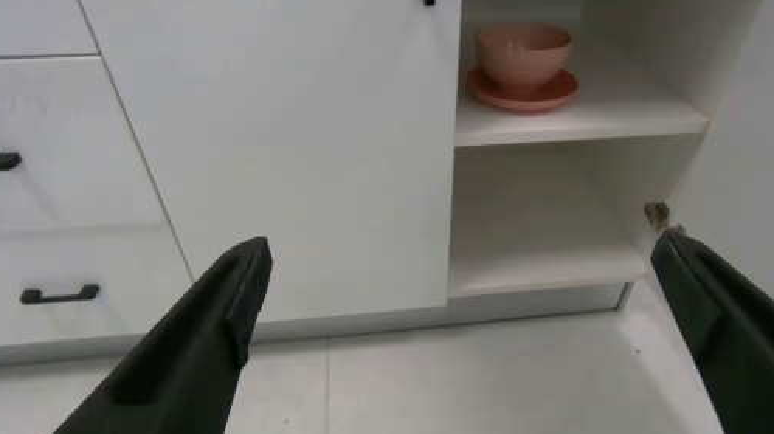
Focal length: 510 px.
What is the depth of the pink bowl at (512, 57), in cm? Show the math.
Actual size ≈ 12.9 cm
Edges: (478, 57), (566, 57)
Apparent size = 566 - 478 = 88 px
Distance from the camera = focal length · actual size / apparent size = 510 · 12.9 / 88 = 74.8 cm
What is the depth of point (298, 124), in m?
0.618
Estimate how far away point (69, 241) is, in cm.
69.6
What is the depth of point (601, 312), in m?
0.993
